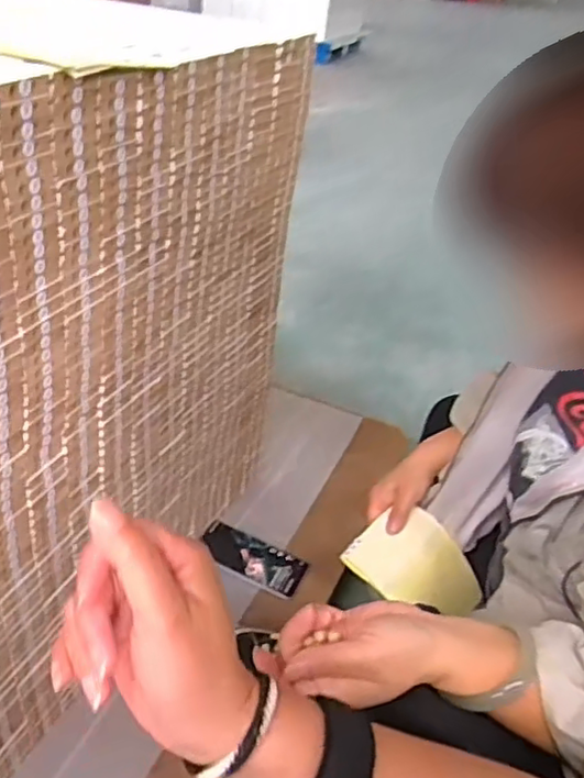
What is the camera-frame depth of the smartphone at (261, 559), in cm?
102.7
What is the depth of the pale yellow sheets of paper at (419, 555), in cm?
83.4
